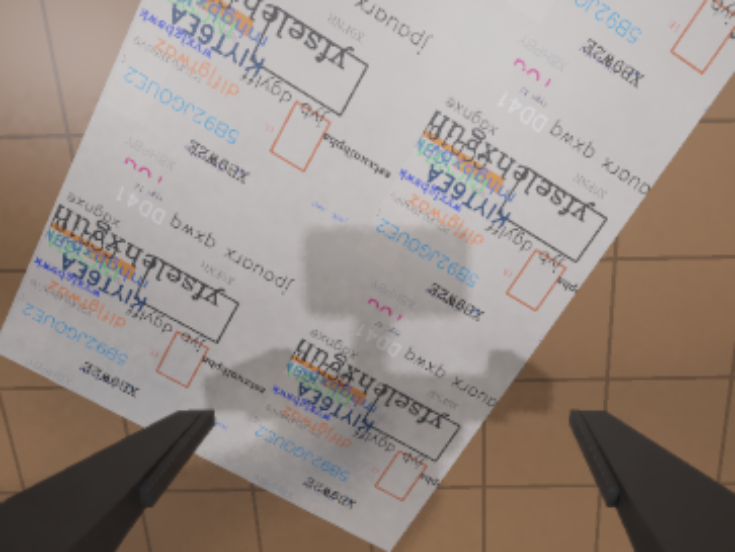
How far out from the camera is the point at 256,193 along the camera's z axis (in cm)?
23.3

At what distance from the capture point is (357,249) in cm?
23.3

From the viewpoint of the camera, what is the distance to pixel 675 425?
0.234m

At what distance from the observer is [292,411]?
25.9cm

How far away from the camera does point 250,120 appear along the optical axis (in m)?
0.225

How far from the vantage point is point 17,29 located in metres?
0.230

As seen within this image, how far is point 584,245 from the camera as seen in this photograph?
21.8 centimetres

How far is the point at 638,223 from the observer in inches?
8.36

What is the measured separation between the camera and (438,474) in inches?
10.13
